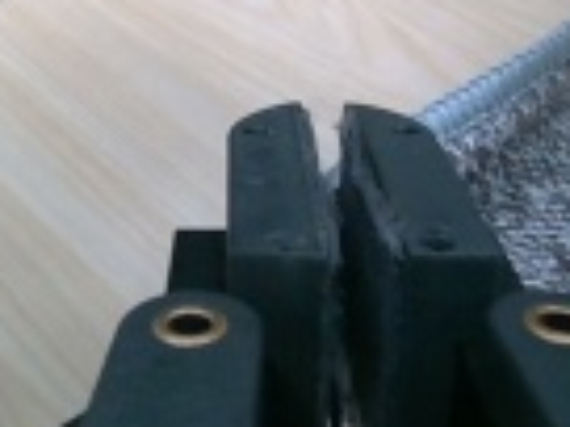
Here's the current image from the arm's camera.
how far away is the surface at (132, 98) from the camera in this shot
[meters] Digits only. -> 0.314
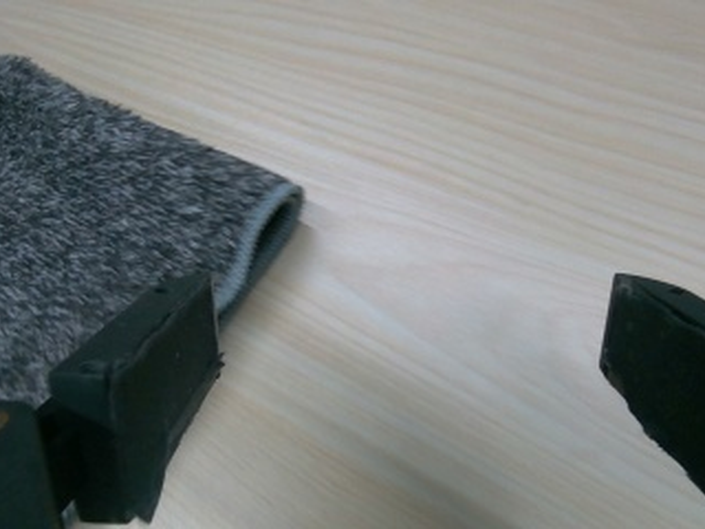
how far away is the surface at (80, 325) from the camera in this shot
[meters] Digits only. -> 0.148
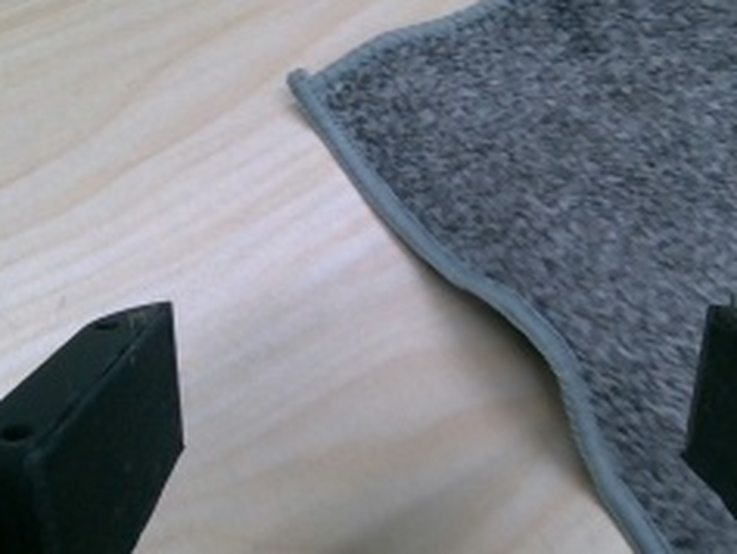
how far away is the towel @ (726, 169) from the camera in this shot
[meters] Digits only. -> 0.182
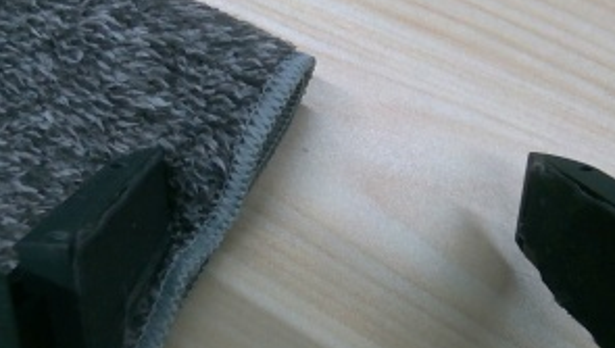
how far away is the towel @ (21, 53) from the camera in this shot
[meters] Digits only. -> 0.096
